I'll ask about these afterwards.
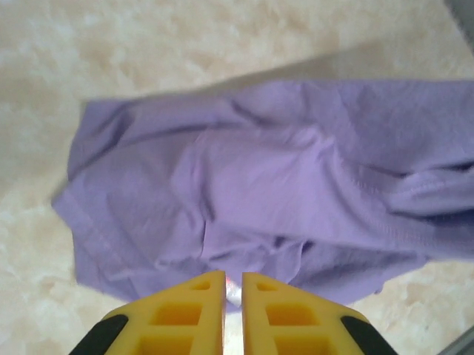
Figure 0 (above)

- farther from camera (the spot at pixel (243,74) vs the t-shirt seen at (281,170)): the spot at pixel (243,74)
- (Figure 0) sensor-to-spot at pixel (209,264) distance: 27.7 centimeters
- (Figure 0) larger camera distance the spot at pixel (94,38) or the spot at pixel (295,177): the spot at pixel (94,38)
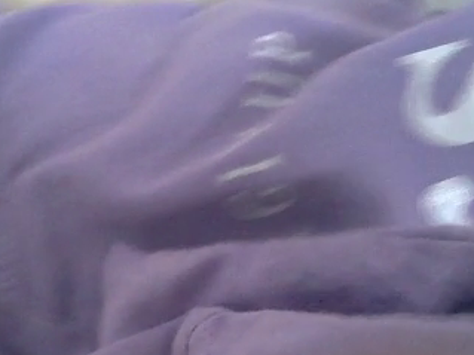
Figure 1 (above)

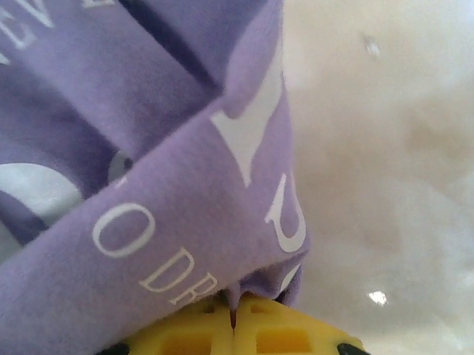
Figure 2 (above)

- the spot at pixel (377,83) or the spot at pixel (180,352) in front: the spot at pixel (180,352)
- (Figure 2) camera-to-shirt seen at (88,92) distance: 9.3 centimeters
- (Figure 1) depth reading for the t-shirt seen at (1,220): 14.5 centimeters
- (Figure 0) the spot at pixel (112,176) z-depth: 28.0 centimeters
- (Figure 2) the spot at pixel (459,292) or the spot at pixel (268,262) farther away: the spot at pixel (459,292)
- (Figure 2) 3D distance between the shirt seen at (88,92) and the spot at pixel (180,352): 7.4 centimeters
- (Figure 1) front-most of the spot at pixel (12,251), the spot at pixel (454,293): the spot at pixel (454,293)
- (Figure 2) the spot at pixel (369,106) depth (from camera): 10.6 centimeters
